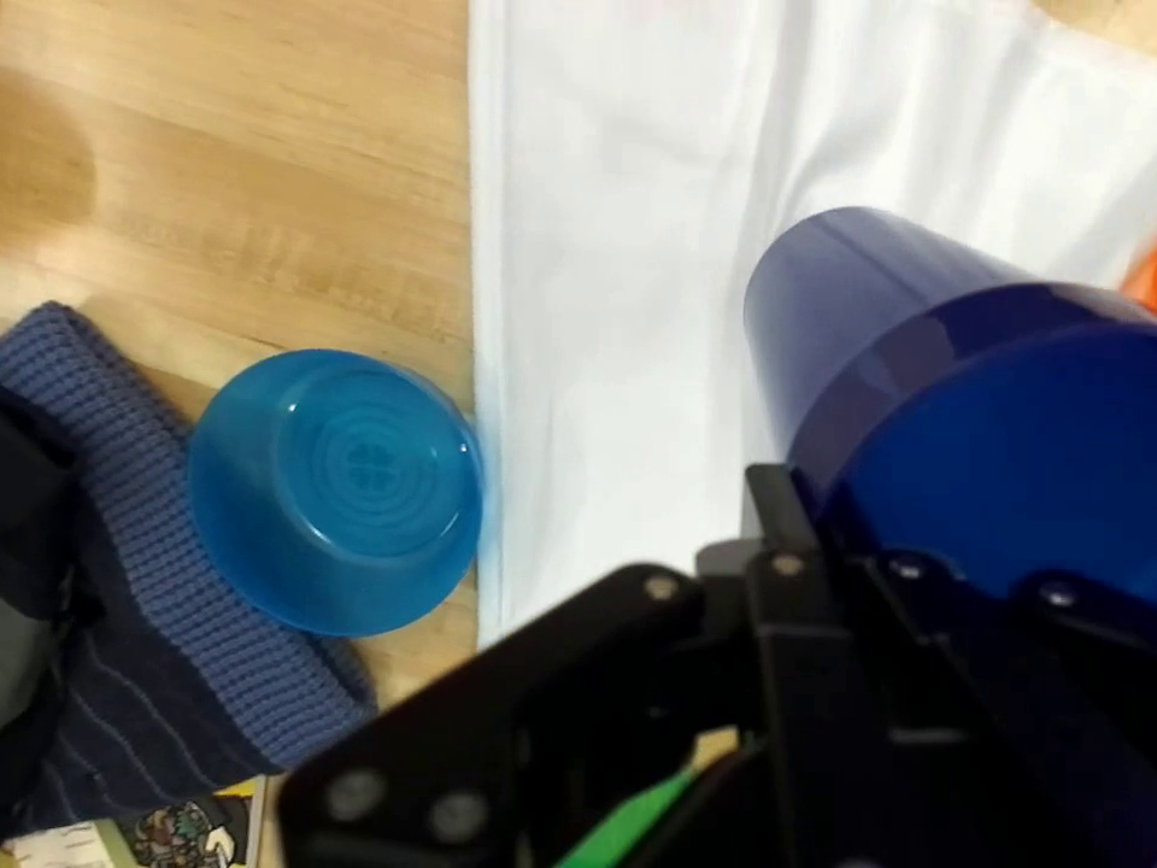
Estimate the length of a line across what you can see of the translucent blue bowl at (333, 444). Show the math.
True size ≈ 11.6 cm
Edge pixels: (191, 493), (481, 493)
Size in the image = 481 − 191 = 290 px
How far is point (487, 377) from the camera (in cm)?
37.6
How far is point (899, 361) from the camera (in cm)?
14.7
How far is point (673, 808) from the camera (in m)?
0.086
